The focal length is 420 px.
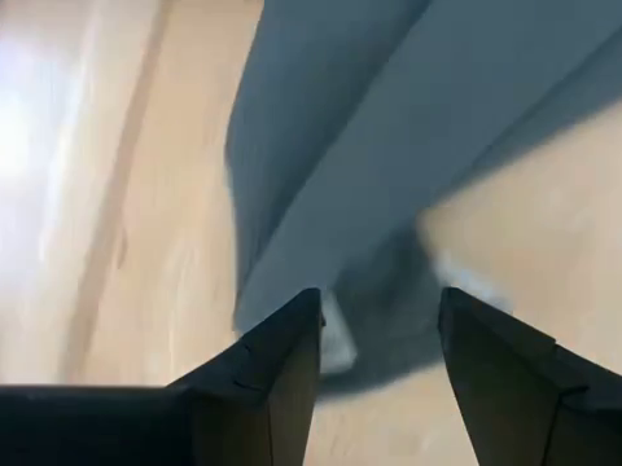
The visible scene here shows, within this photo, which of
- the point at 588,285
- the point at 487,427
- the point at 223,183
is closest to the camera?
the point at 487,427

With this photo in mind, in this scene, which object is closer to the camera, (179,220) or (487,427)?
(487,427)

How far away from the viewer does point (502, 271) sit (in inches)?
6.94

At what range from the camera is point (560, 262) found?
6.70 inches

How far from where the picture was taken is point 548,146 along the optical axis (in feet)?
0.570

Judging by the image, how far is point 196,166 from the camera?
21.9 centimetres

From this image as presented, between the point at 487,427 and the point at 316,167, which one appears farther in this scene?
the point at 316,167

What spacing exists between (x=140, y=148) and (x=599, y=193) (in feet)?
0.727

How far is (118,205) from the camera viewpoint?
0.231 m

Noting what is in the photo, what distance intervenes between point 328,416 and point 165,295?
10.2 centimetres

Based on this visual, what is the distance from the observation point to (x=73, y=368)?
23.3 cm

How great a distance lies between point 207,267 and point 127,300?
0.050 m

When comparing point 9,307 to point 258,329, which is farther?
point 9,307

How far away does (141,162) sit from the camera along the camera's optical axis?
228 mm

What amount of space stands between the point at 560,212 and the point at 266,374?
0.519ft

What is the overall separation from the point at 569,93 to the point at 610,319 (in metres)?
0.095

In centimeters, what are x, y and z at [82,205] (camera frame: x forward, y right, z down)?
(23.7, -12.7, -1.5)

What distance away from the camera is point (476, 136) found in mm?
179

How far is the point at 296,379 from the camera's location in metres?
0.075

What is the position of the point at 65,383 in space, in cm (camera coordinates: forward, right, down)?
(23.4, -13.5, 8.3)

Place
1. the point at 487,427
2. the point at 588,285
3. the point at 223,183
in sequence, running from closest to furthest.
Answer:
the point at 487,427
the point at 588,285
the point at 223,183

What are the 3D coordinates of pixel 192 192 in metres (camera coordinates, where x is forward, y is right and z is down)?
(0.219, -0.061, -0.021)

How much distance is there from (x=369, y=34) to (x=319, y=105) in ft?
0.131
